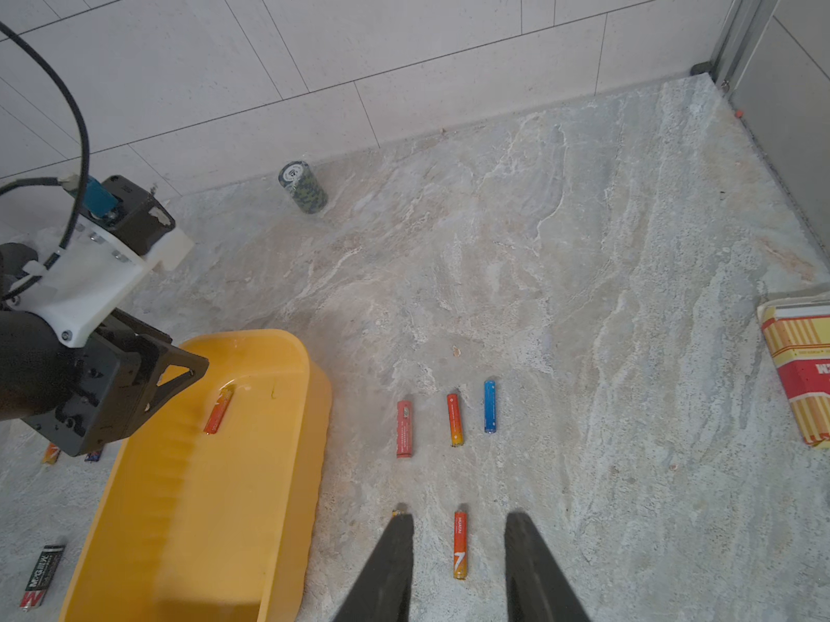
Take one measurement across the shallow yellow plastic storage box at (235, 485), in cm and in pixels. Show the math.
Actual size ≈ 17.6 cm
Edge pixels: (113, 466), (317, 499)
Size in pixels = √((317 - 113)² + (499 - 466)²) = 207 px
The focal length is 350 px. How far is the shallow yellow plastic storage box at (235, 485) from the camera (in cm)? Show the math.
Distance from the camera = focal length × actual size / size in pixels = 350 × 17.6 / 207 = 29.8 cm
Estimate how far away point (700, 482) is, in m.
0.269
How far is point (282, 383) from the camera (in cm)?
36.9
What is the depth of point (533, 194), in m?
0.412
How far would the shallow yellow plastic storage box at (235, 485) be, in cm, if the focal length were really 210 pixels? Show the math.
Distance from the camera = focal length × actual size / size in pixels = 210 × 17.6 / 207 = 17.9 cm
